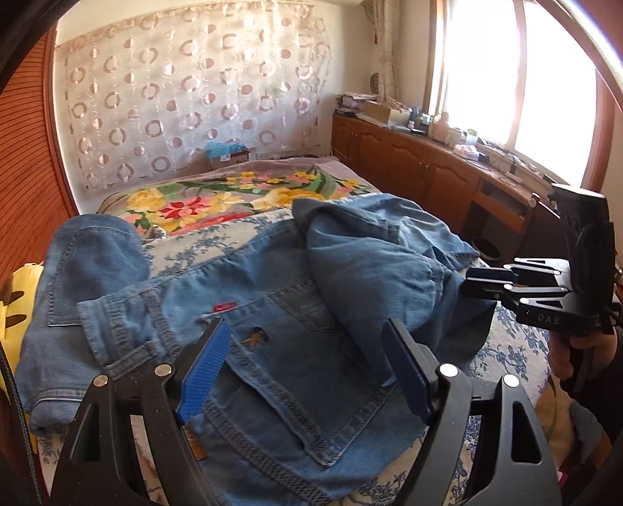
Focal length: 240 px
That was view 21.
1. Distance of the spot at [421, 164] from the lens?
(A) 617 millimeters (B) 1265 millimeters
B
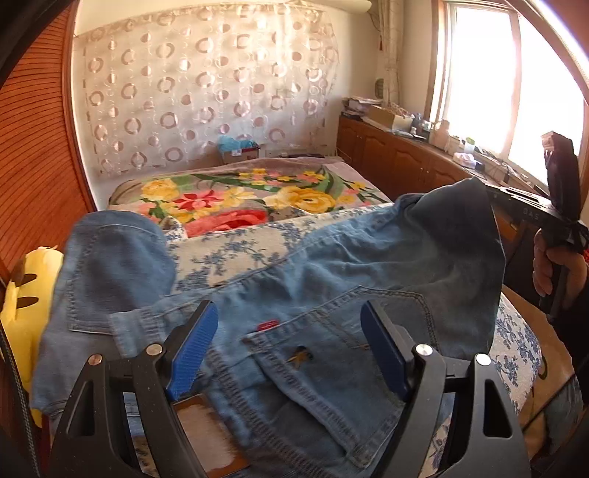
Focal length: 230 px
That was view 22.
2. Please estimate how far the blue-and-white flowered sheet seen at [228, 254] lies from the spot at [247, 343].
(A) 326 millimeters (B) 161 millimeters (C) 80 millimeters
B
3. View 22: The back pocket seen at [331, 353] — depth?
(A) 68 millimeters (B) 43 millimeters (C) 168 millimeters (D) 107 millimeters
C
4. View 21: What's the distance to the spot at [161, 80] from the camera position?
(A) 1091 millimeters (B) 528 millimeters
A
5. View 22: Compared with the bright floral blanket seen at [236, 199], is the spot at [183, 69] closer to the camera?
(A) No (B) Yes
A
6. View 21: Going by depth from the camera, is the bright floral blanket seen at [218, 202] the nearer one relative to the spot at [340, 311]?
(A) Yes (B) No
B
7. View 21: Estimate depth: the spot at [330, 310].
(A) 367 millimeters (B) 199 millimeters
B
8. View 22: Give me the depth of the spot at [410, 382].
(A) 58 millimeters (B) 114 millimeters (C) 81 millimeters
A
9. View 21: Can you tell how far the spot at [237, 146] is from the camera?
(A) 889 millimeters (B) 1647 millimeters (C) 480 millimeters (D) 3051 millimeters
B
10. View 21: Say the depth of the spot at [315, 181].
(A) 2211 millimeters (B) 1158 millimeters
B
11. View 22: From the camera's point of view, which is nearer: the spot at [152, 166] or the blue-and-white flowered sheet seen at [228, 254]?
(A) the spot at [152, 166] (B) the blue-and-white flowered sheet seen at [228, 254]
B
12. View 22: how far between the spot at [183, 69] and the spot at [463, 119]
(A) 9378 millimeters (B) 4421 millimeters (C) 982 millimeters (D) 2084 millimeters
D
